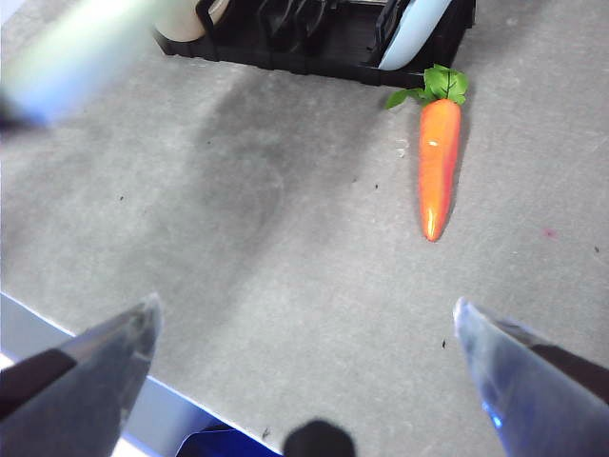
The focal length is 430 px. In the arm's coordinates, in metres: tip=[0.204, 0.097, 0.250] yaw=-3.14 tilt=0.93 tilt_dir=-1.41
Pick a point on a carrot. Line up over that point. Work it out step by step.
Carrot: pixel (444, 89)
Spot straight below the gripper: (371, 416)
Error right in the picture ~ 0.095 m
Error up in the picture ~ 0.293 m
Picture right, in the arm's axes = (cos(yaw), sin(yaw)) = (cos(-3.14), sin(-3.14)) = (-1.000, -0.002)
Picture up, in the arm's axes = (-sin(yaw), cos(yaw)) = (0.002, -1.000)
Move = error right * picture right + error up * picture up = 0.095 * (-1.000, -0.002) + 0.293 * (0.002, -1.000) = (-0.094, -0.293) m
Target = tip + move = (0.204, 0.097) + (-0.094, -0.293) = (0.110, -0.196) m
Length of the move = sqrt((-0.094)**2 + (-0.293)**2) = 0.308 m
Lined up before the move (within 0.02 m)? 0.308 >= 0.02, so no
